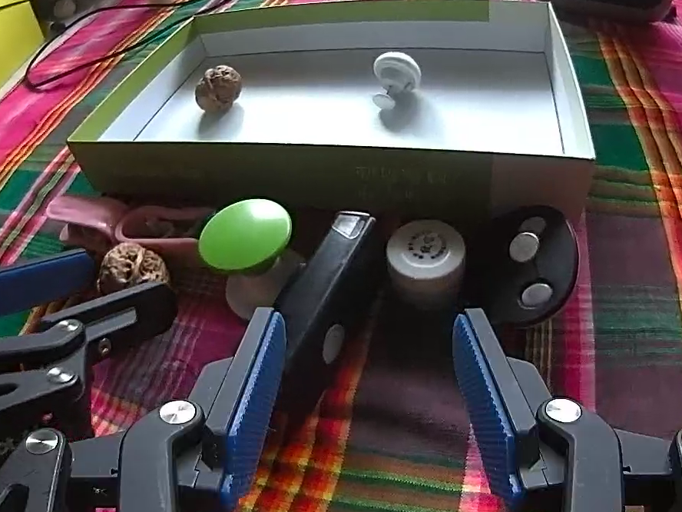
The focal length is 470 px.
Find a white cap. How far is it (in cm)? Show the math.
Position in the image: (425, 254)
Opposite edges: (426, 220), (426, 308)
Span in pixels = 308 − 220 = 88 px
True span ≈ 3.0 cm
Distance from the camera = focal length × true span / span in pixels = 470 × 3.0 / 88 = 16.0 cm
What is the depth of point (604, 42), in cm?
27.7
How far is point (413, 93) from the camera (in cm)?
24.9
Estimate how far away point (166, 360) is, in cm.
15.4
